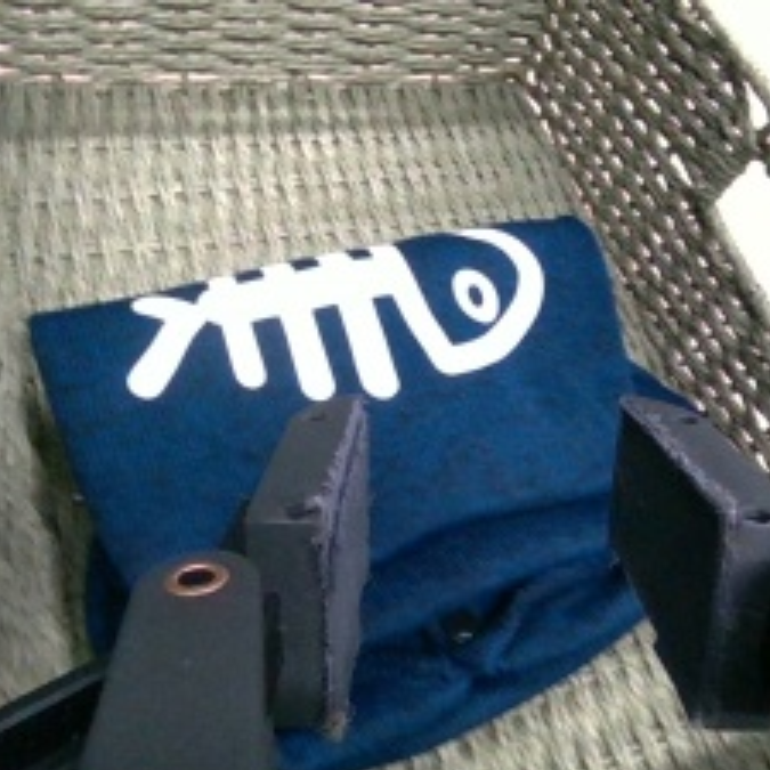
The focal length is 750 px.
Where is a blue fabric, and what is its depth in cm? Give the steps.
Location: (450, 323)
Edges: (332, 258), (431, 748)
Apparent span = sqrt((431 - 332)^2 + (748 - 258)^2) = 500 px
Actual span ≈ 15.6 cm
Distance = focal length * actual span / apparent span = 750 * 15.6 / 500 = 23.4 cm
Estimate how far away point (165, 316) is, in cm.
22.9
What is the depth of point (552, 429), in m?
0.252
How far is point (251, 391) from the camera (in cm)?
22.3
